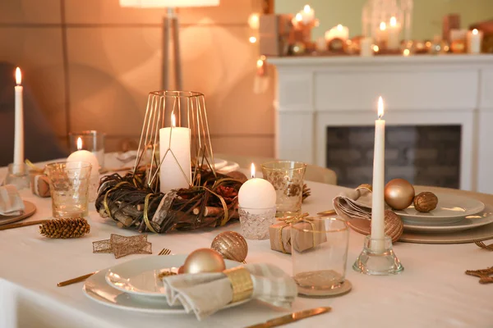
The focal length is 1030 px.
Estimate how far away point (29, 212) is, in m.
2.016
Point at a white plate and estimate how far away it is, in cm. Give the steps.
Position in the image: (136, 301)
Edges: (85, 293), (246, 301)
Size in the image = sqrt((246 - 85)**2 + (301 - 293)**2) = 161 px
Actual size ~ 23.1 cm
Distance from the camera = focal length * actual size / size in the image = 1030 * 23.1 / 161 = 147.8 cm
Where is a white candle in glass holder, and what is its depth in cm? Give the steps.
Position in the image: (378, 175)
Edges: (378, 248), (380, 97)
Size in the image = sqrt((380 - 378)**2 + (248 - 97)**2) = 151 px
Actual size ~ 23.1 cm
Distance from the camera = focal length * actual size / size in the image = 1030 * 23.1 / 151 = 157.6 cm
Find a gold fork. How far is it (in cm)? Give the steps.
Position in the image: (92, 273)
Edges: (57, 285), (170, 250)
Size in the image = sqrt((170 - 57)**2 + (285 - 250)**2) = 118 px
Actual size ~ 19.9 cm
Distance from the camera = focal length * actual size / size in the image = 1030 * 19.9 / 118 = 173.7 cm
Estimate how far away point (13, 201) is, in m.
1.998
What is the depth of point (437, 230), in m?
1.829
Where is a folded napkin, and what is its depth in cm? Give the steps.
Position in the image: (222, 291)
Edges: (166, 294), (294, 284)
Size in the image = sqrt((294 - 166)**2 + (294 - 284)**2) = 128 px
Actual size ~ 17.7 cm
Distance from the camera = focal length * actual size / size in the image = 1030 * 17.7 / 128 = 142.4 cm
